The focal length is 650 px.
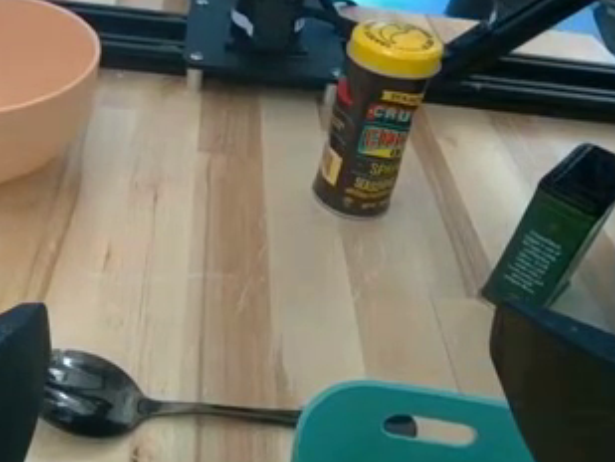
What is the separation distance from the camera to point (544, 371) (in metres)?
0.10

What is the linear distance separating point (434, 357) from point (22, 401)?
26.4 cm

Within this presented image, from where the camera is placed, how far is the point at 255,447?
27.0cm

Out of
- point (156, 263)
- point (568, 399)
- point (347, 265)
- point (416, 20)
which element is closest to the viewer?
point (568, 399)

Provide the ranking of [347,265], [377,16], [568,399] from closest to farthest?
[568,399], [347,265], [377,16]

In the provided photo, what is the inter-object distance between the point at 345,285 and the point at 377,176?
0.07m

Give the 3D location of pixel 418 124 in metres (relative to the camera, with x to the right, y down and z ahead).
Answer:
(0.083, -0.082, 0.507)

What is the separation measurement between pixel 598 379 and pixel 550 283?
263 mm

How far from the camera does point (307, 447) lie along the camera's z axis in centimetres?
23.2

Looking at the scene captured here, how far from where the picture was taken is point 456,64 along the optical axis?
51.8cm

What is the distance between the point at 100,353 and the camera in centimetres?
28.8

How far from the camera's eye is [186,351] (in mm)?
300

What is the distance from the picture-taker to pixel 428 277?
0.37 meters

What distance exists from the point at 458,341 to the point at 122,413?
174mm

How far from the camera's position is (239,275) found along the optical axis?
0.34 metres

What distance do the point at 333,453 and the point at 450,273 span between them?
0.16 metres

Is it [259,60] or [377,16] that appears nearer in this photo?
[259,60]

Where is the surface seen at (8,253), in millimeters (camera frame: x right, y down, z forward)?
(-157, 12, 322)

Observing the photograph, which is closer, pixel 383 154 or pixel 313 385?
pixel 313 385

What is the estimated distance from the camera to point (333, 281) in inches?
14.01

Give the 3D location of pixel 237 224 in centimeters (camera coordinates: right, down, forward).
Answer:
(-4.2, -0.4, 37.7)

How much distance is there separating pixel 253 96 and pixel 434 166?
0.14m
